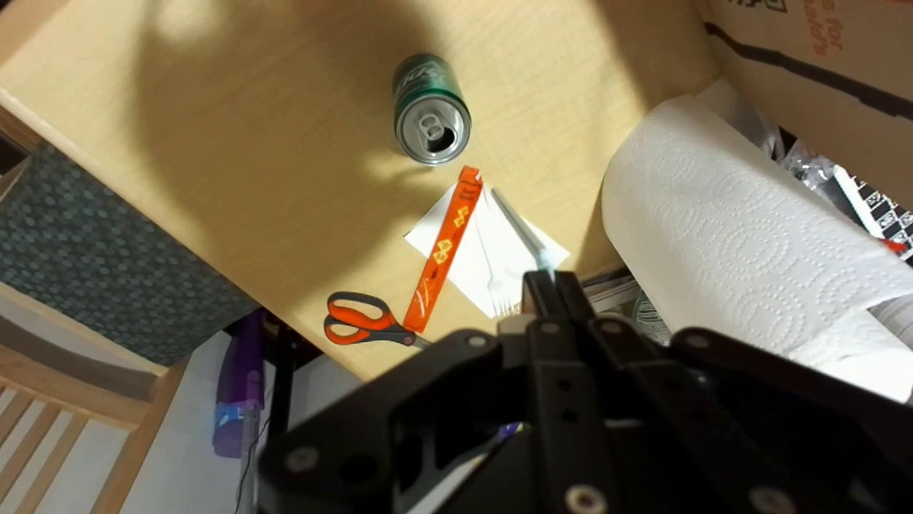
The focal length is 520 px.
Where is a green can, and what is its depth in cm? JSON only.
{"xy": [432, 123], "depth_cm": 37.3}
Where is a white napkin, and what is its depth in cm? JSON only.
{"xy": [471, 275], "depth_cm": 58.2}
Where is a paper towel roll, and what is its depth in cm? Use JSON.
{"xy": [752, 263], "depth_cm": 34.1}
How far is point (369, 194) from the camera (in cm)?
51.5
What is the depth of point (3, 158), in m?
1.123
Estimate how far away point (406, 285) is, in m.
0.584
